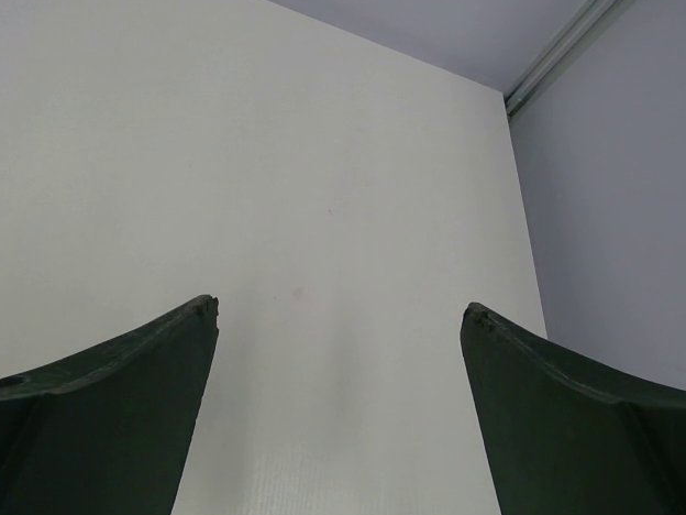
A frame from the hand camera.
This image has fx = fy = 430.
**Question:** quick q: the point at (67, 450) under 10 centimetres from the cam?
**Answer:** yes

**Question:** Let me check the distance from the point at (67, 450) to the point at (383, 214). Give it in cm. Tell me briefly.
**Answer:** 37.6 centimetres or so.

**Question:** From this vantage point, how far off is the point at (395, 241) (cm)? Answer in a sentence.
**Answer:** It's about 41.9 centimetres away.

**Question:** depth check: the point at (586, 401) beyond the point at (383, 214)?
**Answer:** no

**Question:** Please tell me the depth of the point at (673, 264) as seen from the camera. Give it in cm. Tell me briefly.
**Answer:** Depth: 37.6 centimetres.

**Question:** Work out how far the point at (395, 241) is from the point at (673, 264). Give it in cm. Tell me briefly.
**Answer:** 24.7 centimetres

